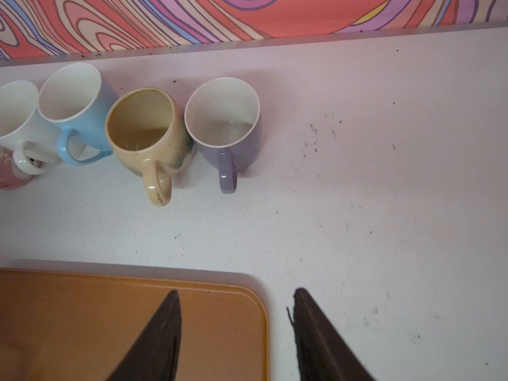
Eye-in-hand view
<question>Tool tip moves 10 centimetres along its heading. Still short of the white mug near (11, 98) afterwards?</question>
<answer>Yes.</answer>
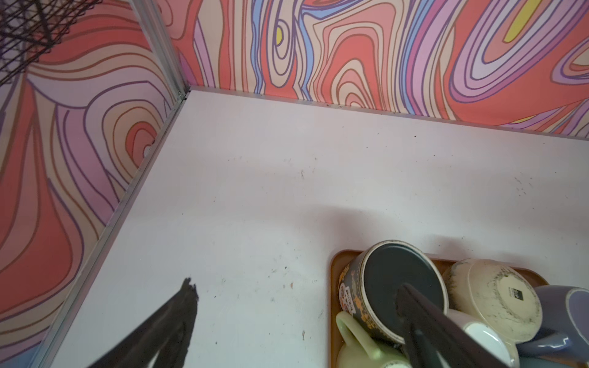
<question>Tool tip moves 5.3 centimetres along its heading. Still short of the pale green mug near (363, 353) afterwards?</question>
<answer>Yes.</answer>
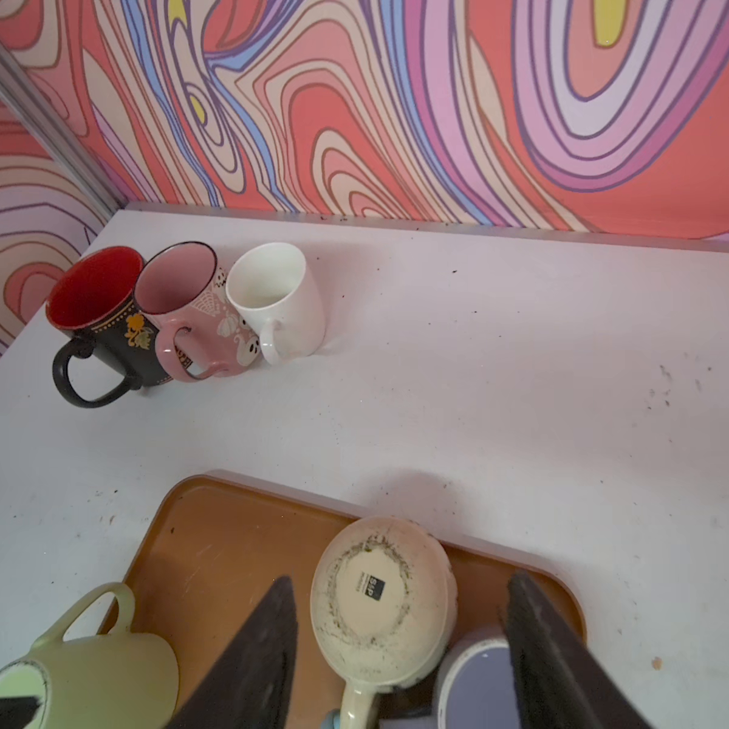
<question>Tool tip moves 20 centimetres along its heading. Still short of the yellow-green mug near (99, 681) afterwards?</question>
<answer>No.</answer>
